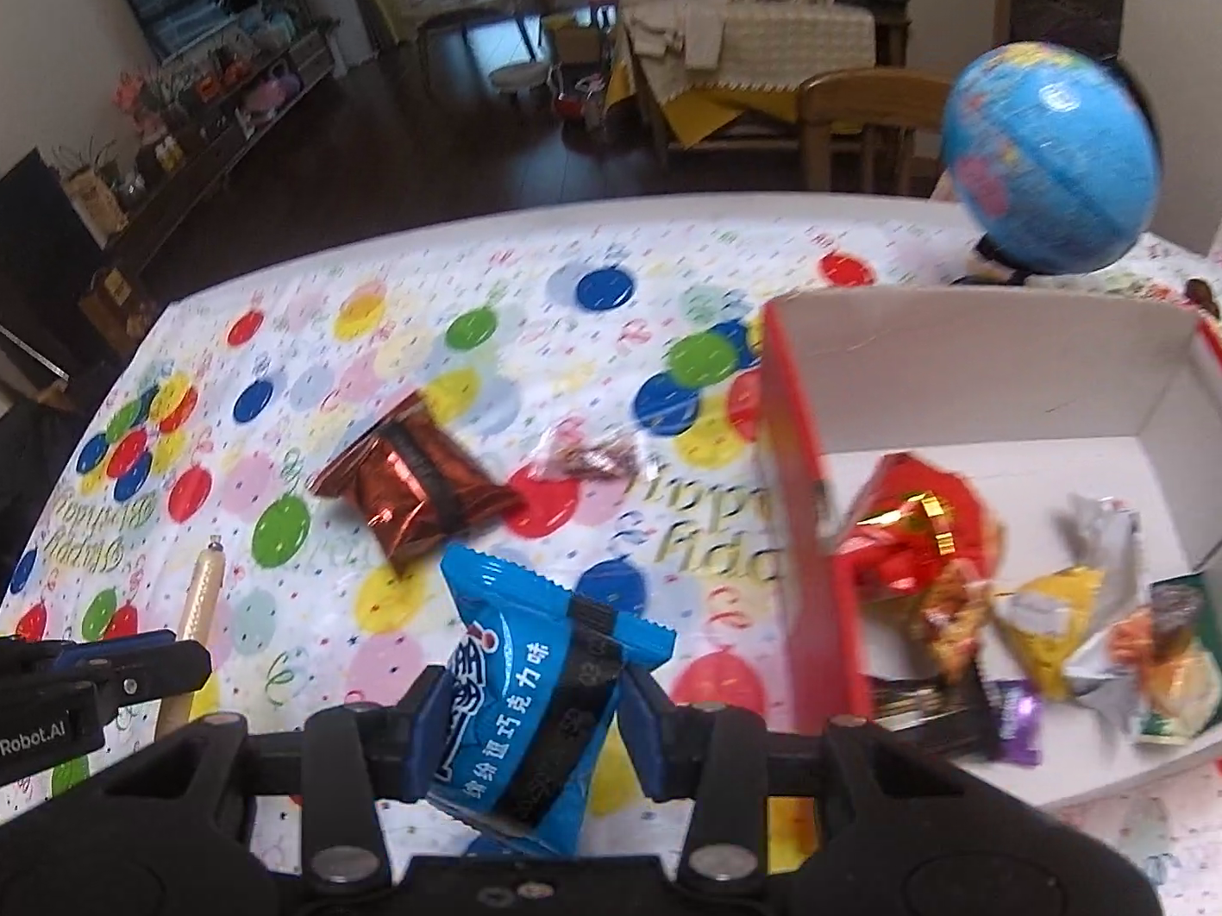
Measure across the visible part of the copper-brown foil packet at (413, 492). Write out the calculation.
Actual size: about 6.6 cm
Edge pixels: (373, 533), (461, 447)
Size in the image = sqrt((461 - 373)^2 + (533 - 447)^2) = 123 px
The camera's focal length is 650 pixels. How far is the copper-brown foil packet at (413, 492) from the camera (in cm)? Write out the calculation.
Distance = focal length * actual size / size in the image = 650 * 6.6 / 123 = 34.9 cm
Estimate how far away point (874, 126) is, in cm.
61.2
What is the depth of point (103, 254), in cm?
188.2
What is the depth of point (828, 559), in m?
0.193
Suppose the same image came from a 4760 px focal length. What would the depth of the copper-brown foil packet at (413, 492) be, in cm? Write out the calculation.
Distance = focal length * actual size / size in the image = 4760 * 6.6 / 123 = 255.4 cm
